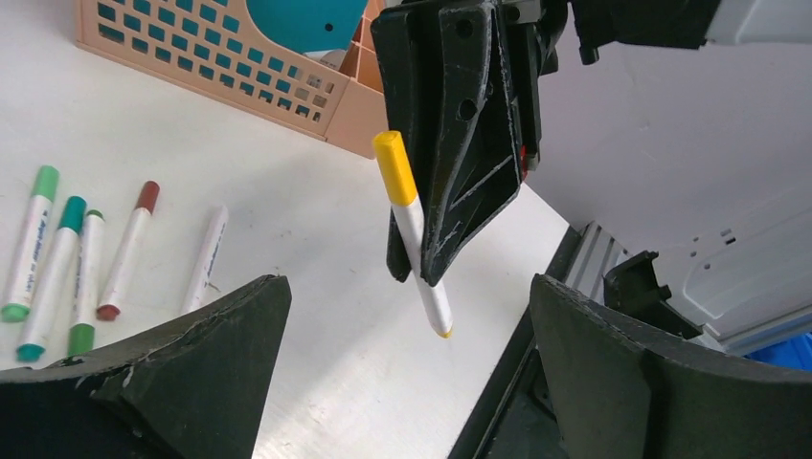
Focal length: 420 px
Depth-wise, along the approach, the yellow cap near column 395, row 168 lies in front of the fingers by 0.05 meters.
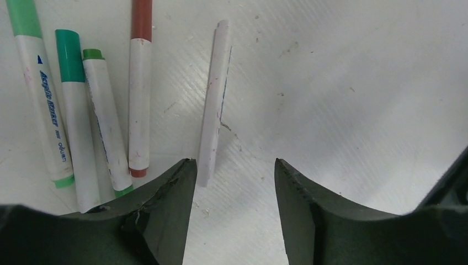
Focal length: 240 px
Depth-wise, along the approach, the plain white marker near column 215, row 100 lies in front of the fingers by 0.06 meters.
